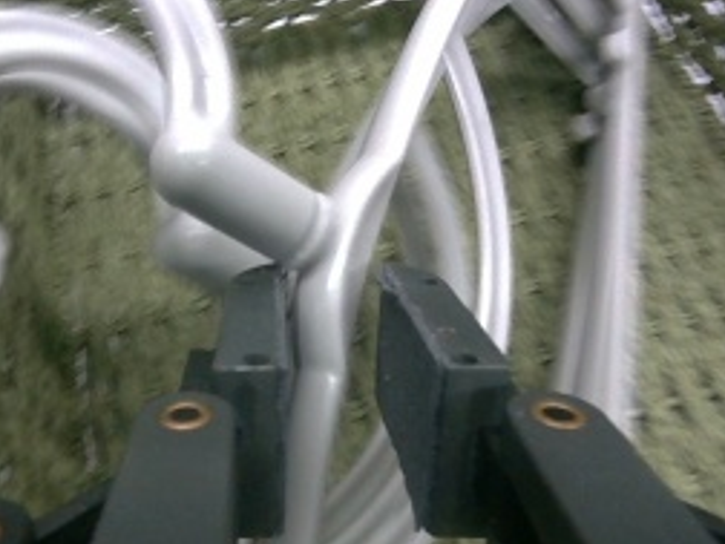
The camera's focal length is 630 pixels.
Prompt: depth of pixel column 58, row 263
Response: 203 millimeters

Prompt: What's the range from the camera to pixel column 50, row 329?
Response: 181 millimeters

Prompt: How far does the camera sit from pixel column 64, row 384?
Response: 181 millimeters

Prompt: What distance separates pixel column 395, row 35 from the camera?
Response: 260 millimeters

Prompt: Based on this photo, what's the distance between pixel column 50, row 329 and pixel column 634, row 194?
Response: 191 millimeters

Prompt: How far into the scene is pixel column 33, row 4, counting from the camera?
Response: 202 millimeters

